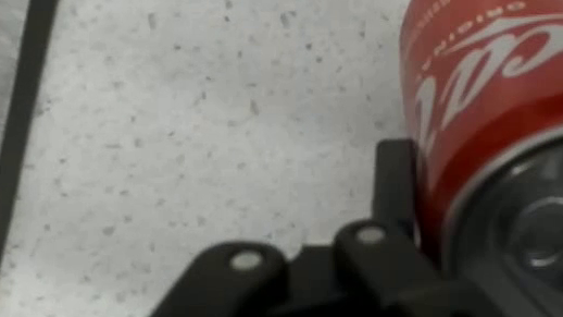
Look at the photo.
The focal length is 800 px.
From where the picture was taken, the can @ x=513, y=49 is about 14.6 cm away.
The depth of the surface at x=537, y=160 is 12.5 cm.
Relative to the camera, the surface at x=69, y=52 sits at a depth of 22.7 cm.
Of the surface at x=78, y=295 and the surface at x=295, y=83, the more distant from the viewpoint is the surface at x=78, y=295.
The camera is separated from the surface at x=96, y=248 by 25.6 cm.
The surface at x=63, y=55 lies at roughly 22.7 cm from the camera.
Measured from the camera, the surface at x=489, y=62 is 14.6 cm away.
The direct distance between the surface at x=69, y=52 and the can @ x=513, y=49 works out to 13.0 cm.
